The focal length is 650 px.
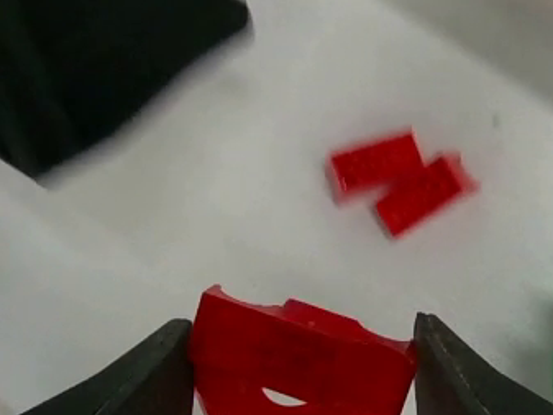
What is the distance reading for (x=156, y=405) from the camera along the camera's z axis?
113mm

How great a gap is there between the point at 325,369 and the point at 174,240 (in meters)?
0.142

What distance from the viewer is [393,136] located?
9.27 inches

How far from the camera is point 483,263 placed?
229 mm

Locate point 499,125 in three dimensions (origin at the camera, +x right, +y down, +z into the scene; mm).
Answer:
(82, -30, 233)

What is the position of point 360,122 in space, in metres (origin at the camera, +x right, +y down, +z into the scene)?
(0.032, -0.033, 0.250)

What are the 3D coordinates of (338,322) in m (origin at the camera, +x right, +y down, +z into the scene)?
(0.014, 0.026, 0.148)

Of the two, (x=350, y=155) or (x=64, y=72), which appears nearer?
(x=64, y=72)

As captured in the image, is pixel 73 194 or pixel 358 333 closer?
pixel 358 333

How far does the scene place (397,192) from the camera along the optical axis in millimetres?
232

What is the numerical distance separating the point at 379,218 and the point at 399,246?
13 millimetres

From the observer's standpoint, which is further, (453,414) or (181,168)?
(181,168)

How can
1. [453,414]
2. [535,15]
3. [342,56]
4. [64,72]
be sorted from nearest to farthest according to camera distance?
1. [453,414]
2. [64,72]
3. [535,15]
4. [342,56]

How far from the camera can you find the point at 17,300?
28.7 centimetres

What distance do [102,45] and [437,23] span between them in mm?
134

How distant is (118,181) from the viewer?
0.916ft

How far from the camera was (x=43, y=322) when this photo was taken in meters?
0.282

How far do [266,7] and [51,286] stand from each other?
14.8 cm

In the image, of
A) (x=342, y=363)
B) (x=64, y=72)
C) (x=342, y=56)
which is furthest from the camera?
(x=342, y=56)

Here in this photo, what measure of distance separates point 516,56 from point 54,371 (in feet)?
0.735

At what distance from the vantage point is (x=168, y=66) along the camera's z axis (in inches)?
7.13

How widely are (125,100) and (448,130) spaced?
12.2 centimetres

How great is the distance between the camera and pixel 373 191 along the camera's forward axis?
0.240 meters
